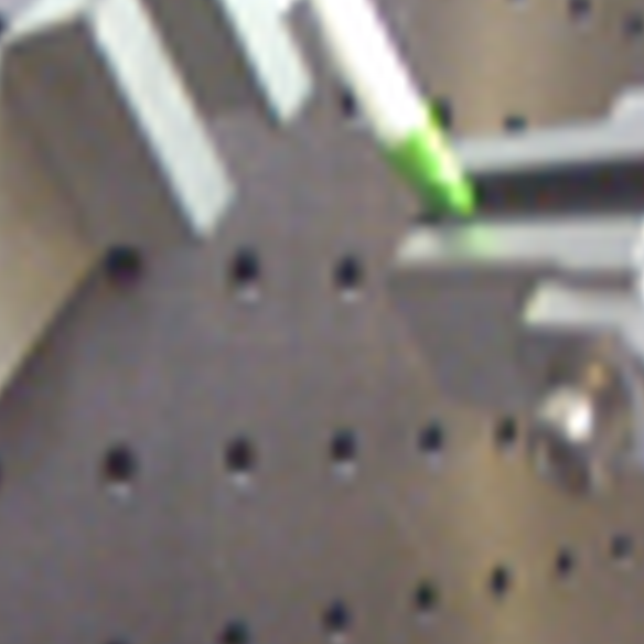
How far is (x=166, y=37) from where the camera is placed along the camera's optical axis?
0.18 metres

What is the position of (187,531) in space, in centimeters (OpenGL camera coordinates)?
(-2.3, -2.7, -19.4)

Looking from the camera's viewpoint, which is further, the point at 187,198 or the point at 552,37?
the point at 552,37

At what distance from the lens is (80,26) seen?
14.6 centimetres

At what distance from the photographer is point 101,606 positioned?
18.2 centimetres

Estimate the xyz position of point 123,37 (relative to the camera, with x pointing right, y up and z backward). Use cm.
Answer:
(-2.6, 2.9, -14.8)

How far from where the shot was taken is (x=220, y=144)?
0.641ft

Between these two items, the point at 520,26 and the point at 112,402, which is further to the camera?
the point at 520,26

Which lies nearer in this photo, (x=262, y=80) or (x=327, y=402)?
(x=262, y=80)

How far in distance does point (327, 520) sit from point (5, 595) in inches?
2.68

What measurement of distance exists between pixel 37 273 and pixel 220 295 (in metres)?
0.04

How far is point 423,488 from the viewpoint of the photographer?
0.23 m

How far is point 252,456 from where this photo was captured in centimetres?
20.7

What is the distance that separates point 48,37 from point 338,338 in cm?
8.2

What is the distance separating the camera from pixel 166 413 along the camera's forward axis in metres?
0.19

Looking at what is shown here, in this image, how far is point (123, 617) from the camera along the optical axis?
18.6 centimetres

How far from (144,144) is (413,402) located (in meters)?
0.10

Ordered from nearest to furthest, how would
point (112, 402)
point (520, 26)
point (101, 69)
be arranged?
point (101, 69) < point (112, 402) < point (520, 26)

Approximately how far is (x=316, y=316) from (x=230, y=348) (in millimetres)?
21

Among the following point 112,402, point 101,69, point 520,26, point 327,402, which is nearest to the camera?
point 101,69

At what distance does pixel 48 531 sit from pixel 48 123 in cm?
4.9

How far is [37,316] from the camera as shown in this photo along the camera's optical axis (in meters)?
0.17

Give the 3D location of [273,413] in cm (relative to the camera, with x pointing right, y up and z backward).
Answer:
(-0.9, -1.2, -20.6)
